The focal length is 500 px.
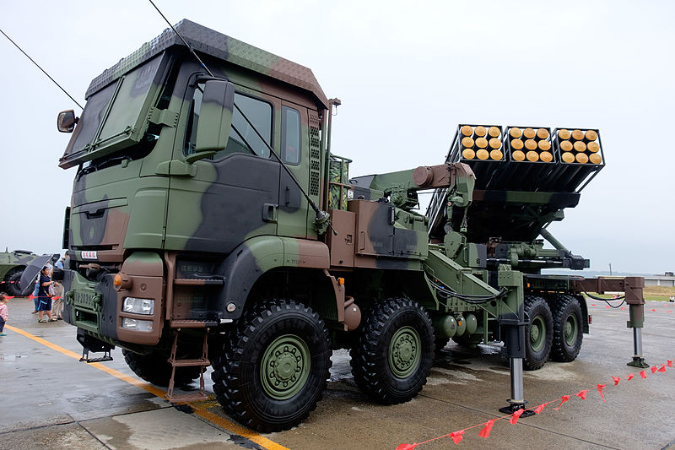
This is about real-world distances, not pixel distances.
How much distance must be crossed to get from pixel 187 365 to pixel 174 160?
5.43 ft

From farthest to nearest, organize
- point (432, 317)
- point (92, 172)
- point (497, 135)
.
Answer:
point (497, 135) → point (432, 317) → point (92, 172)

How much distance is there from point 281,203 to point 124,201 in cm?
138

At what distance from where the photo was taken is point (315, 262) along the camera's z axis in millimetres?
4812

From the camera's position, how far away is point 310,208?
5.05m

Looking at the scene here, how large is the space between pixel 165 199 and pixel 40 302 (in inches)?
394

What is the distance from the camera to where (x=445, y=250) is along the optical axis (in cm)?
795

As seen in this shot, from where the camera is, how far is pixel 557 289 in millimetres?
9078

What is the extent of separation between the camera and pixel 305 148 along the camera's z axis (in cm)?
512

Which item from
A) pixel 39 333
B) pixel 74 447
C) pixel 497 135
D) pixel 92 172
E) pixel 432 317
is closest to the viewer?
pixel 74 447

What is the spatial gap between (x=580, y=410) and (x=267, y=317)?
365 cm

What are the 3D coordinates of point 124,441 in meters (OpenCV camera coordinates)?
(-1.72, 1.75, 4.04)

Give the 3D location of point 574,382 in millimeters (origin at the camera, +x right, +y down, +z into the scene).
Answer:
(3340, 2215, 7055)

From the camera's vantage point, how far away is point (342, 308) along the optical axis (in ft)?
16.5

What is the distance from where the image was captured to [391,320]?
5484 mm

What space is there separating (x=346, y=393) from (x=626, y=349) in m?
7.15

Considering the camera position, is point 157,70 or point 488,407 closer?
point 157,70

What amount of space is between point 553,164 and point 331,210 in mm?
5058

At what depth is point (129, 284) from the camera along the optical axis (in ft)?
12.9

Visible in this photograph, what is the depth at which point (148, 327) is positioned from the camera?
390cm

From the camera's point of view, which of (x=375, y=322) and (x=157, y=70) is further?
(x=375, y=322)

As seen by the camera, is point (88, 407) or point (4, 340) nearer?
point (88, 407)

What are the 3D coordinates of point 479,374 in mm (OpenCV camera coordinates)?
(2096, 2202, 7371)
